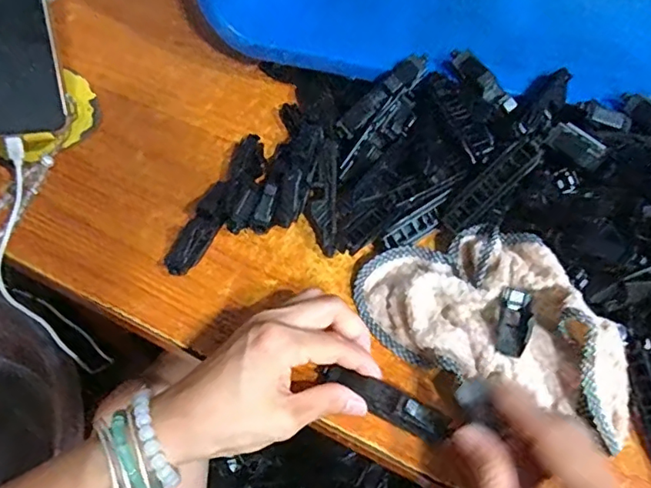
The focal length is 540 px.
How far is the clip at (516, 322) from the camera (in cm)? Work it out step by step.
Opposite edges: (519, 289), (507, 356)
Physical size ≈ 4.1 cm
Size in the image = √((519 - 507)² + (356 - 289)²) = 68 px
Distance = focal length · physical size / size in the image = 540 · 4.1 / 68 = 32.6 cm
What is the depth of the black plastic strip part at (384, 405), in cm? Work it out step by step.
Opposite edges: (321, 366), (449, 436)
Physical size ≈ 8.6 cm
Size in the image = √((449 - 321)² + (436 - 366)²) = 146 px
Distance = focal length · physical size / size in the image = 540 · 8.6 / 146 = 31.8 cm
